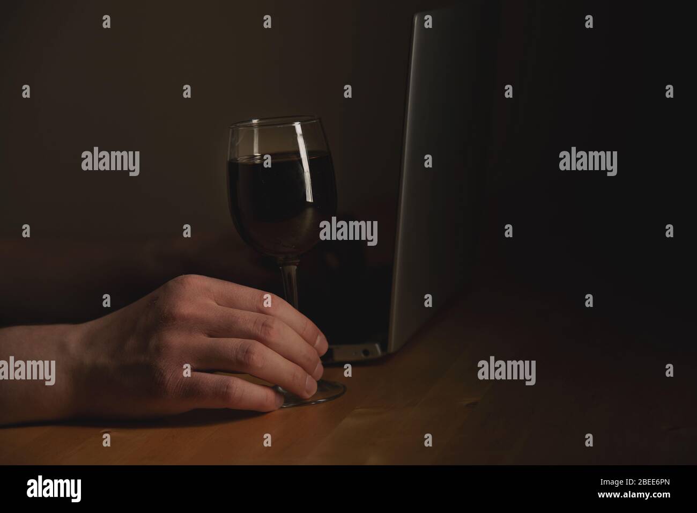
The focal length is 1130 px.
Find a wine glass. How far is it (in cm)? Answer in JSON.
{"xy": [283, 202], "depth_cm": 69.5}
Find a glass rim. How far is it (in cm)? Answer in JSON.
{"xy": [274, 121], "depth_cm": 72.3}
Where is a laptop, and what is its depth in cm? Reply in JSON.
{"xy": [425, 193], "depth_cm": 79.6}
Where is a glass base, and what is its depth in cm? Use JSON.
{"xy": [318, 396], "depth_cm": 72.2}
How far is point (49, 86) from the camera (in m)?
1.011
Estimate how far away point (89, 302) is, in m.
0.913
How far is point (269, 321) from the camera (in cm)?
69.8
